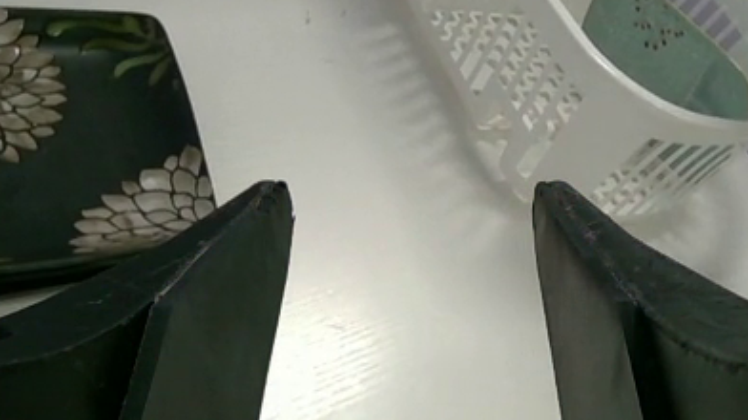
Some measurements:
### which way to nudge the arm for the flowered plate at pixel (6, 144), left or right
Left

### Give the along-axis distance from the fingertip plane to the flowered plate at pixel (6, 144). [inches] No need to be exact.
7 in

